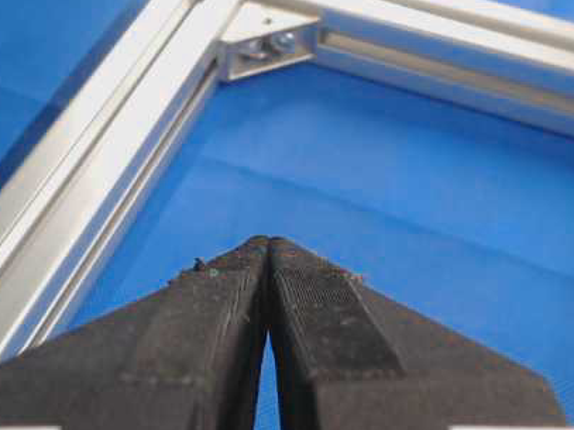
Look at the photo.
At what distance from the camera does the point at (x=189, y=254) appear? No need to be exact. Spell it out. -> twenty-nine centimetres
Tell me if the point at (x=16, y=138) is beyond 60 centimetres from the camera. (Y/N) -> N
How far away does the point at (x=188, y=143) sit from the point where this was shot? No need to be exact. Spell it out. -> thirty-two centimetres
